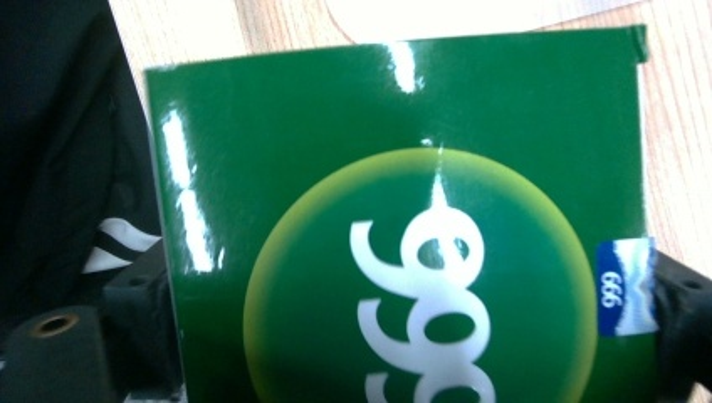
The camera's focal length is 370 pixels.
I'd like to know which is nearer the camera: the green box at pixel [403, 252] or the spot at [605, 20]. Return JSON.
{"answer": "green box at pixel [403, 252]"}

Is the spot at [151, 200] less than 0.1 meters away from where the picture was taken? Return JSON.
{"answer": false}

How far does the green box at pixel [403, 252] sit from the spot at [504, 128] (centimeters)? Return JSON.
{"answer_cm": 2.4}

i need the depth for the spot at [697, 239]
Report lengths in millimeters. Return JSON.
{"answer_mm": 140}

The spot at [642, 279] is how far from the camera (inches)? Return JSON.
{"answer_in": 2.1}

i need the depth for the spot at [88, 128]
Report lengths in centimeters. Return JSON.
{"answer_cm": 19.5}

